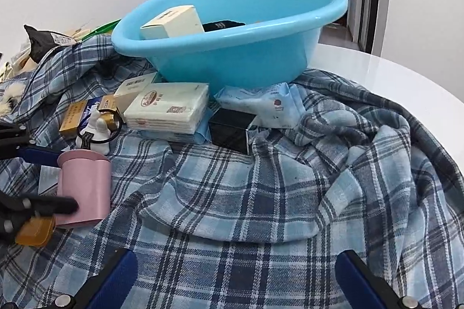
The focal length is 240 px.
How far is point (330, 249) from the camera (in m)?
0.151
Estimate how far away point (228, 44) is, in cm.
16.1
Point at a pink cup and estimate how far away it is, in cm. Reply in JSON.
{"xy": [83, 179], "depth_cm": 17.4}
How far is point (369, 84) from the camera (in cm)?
30.2
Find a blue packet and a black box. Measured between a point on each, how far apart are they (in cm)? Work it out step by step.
Blue packet: at (277, 105), depth: about 19.3 cm
Black box: at (232, 131), depth: about 20.6 cm
Difference across the image: about 4.4 cm
Depth difference = 20.6 - 19.3 = 1.3 cm
Distance = sqrt(difference across the image^2 + depth difference^2) = sqrt(4.4^2 + 1.3^2) = 4.6 cm
